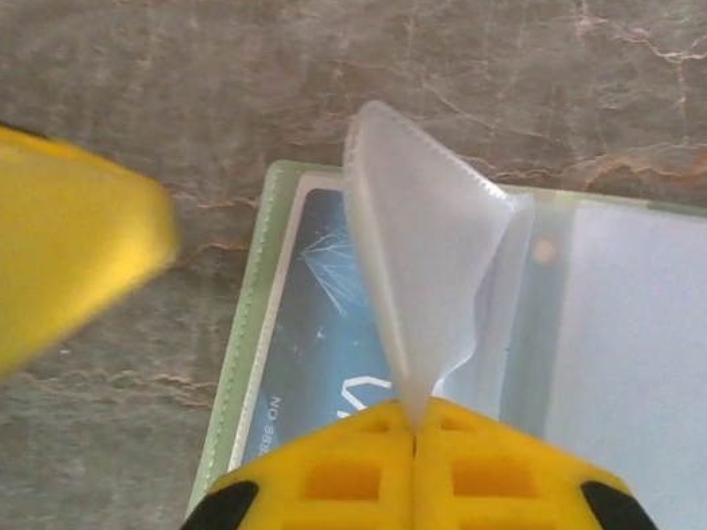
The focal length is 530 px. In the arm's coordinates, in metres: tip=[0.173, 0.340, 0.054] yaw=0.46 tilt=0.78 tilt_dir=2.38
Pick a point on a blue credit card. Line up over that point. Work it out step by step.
Blue credit card: pixel (324, 373)
Spot straight below the gripper: (470, 410)
Error right in the image ≈ -0.038 m
Error up in the image ≈ 0.009 m
Image right, in the arm's axes = (cos(yaw), sin(yaw)) = (cos(0.46), sin(0.46)) = (0.896, 0.444)
Image up, in the arm's axes = (-sin(yaw), cos(yaw)) = (-0.444, 0.896)
Move = error right · image right + error up · image up = -0.038 · (0.896, 0.444) + 0.009 · (-0.444, 0.896) = (-0.038, -0.009) m
Target = tip + move = (0.173, 0.340) + (-0.038, -0.009) = (0.135, 0.331) m
Length of the move = √((-0.038)² + (-0.009)²) = 0.039 m
Lined up before the move (within 0.02 m)? 0.039 ≥ 0.02, so no
